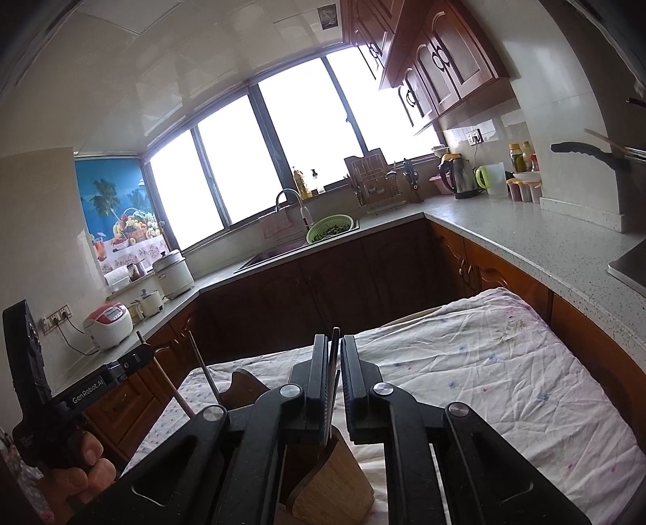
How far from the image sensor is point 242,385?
17.9cm

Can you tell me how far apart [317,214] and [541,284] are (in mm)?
1564

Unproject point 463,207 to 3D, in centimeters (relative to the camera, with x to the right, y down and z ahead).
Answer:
(59.9, -30.7, 95.5)

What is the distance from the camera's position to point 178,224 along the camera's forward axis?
2132 mm

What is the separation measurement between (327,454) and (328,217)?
1.569 metres

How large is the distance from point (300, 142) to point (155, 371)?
189.0cm

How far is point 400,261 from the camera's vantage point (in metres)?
1.261

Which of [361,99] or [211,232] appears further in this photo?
[211,232]

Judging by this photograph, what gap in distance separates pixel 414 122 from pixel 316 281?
131.6cm

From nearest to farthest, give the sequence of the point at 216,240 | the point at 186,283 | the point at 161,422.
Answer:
the point at 161,422, the point at 186,283, the point at 216,240

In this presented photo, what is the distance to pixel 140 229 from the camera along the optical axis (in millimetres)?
1771

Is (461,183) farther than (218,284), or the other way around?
(218,284)

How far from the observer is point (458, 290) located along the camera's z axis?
0.964 meters

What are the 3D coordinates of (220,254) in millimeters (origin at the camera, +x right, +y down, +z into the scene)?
(-934, -199, 2005)

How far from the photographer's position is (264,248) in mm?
1917

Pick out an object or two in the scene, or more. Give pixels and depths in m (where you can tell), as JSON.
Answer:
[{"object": "cloth-covered table", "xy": [505, 364], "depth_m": 0.268}, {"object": "fork handle", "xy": [334, 355]}]

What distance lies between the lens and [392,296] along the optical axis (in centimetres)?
133.9

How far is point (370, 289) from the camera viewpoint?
134.3 centimetres
